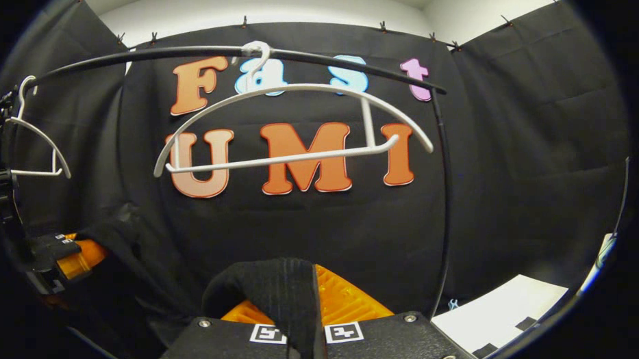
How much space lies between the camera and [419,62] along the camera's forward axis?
1.031m

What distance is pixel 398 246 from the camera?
3.097 feet

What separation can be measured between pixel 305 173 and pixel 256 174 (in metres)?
0.205

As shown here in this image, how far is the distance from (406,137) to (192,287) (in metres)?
1.333

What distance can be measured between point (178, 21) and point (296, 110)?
4.737 feet

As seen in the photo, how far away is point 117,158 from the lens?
0.658m

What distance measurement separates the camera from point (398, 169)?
0.973m

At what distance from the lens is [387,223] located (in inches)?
37.02

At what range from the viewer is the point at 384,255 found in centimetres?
93.3

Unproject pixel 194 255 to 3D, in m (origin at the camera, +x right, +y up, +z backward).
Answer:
(-0.552, -0.407, -0.823)

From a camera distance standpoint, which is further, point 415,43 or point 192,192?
point 415,43

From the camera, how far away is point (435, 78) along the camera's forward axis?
40.95 inches

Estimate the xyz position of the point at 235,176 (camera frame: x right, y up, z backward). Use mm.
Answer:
(-346, 12, -860)

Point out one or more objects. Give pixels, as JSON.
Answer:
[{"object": "rail", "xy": [340, 58]}]

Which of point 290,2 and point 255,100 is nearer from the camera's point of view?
point 255,100

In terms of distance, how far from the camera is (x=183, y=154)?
0.818 metres

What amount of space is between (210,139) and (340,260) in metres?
0.828

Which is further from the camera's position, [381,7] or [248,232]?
[381,7]
